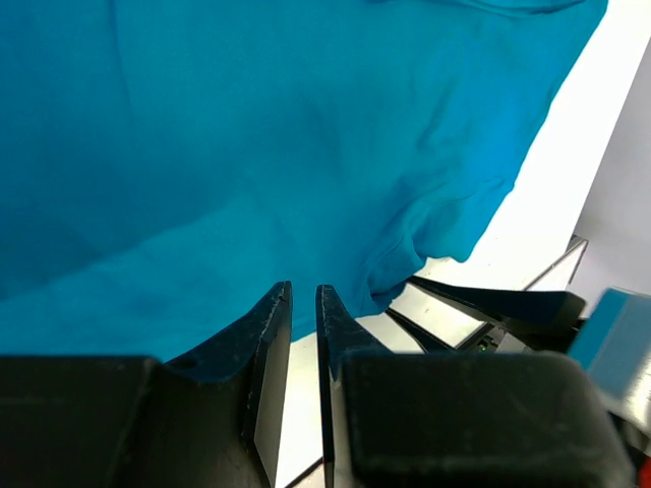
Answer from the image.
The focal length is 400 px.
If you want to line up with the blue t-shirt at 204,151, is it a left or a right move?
left
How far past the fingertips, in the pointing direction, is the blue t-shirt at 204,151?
4.9 centimeters
